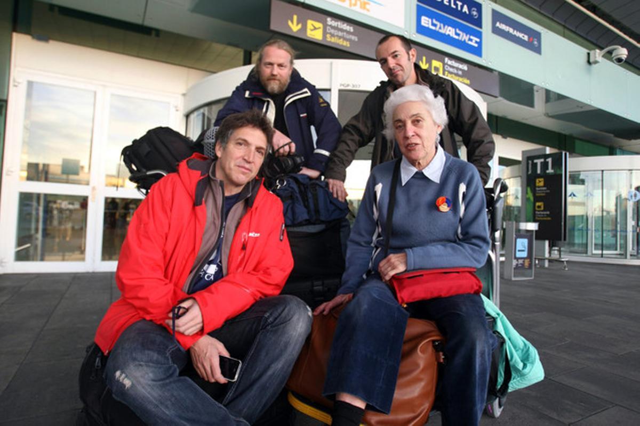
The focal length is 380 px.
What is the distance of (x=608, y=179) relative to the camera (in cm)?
1269

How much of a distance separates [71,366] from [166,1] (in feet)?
15.1

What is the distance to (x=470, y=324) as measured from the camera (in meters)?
1.41

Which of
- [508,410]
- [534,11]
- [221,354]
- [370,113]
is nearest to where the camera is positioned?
[221,354]

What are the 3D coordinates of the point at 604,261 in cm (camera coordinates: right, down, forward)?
(931, 158, 1232)

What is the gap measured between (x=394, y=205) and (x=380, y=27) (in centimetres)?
463

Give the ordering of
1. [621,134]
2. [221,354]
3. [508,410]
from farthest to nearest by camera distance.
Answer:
[621,134]
[508,410]
[221,354]

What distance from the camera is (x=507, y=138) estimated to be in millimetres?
11555

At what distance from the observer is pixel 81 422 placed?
1.68m

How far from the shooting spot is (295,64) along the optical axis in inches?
218

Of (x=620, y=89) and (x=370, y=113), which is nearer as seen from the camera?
(x=370, y=113)

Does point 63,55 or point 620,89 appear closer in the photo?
point 63,55

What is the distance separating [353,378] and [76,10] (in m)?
7.06

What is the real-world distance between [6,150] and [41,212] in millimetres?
1061

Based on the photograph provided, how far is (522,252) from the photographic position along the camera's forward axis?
792 centimetres

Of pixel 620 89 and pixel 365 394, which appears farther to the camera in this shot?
pixel 620 89

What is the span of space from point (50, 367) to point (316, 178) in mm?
2199

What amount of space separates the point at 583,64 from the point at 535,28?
1.96 meters

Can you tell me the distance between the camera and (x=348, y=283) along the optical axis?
1.81 meters

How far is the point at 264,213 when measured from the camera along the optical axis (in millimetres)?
1834

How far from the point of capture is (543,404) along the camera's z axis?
2191 mm

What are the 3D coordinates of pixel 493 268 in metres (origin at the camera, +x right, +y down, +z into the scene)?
(0.99, 0.32, 2.14)

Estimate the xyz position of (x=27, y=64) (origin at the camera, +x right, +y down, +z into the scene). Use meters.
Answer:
(-4.61, -2.35, 5.92)
